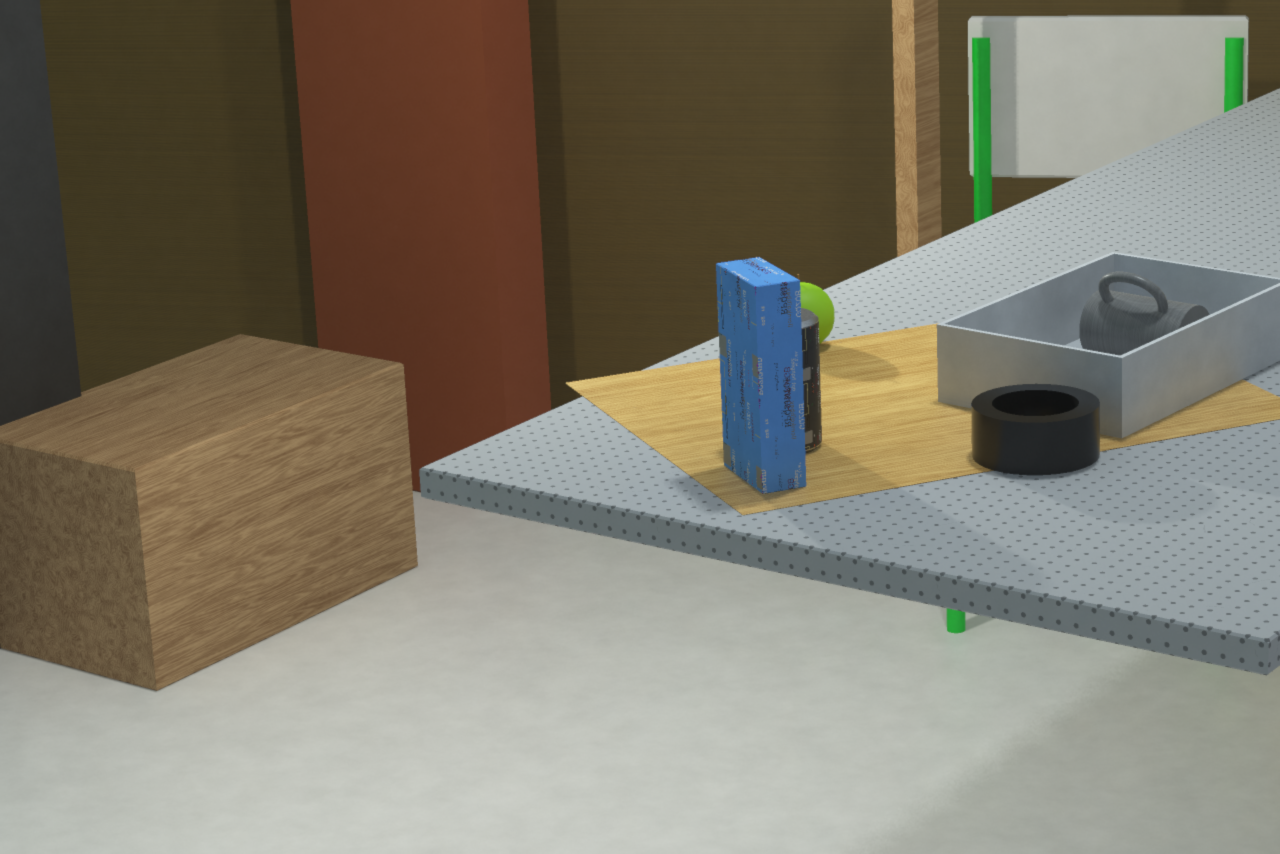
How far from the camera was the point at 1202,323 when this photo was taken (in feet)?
9.403

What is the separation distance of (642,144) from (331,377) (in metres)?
0.940

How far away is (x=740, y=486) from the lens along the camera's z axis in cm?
271.4

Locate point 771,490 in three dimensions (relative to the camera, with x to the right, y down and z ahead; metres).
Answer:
(0.113, 0.055, 2.693)

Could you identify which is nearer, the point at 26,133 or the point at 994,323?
the point at 994,323

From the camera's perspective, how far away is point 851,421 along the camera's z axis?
9.424 feet

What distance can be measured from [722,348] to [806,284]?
37.8 cm

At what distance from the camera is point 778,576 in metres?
4.928

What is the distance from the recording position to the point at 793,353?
2665 mm

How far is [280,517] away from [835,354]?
1.843m

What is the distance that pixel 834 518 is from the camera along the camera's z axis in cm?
262.8

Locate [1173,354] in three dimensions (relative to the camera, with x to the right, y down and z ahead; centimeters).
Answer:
(48.3, -6.6, 283.6)

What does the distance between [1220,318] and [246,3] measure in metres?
3.093

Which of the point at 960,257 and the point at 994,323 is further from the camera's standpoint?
the point at 960,257

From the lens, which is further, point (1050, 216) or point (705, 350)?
point (1050, 216)

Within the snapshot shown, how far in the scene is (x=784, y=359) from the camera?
2.663 m

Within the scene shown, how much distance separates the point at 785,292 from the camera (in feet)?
8.681
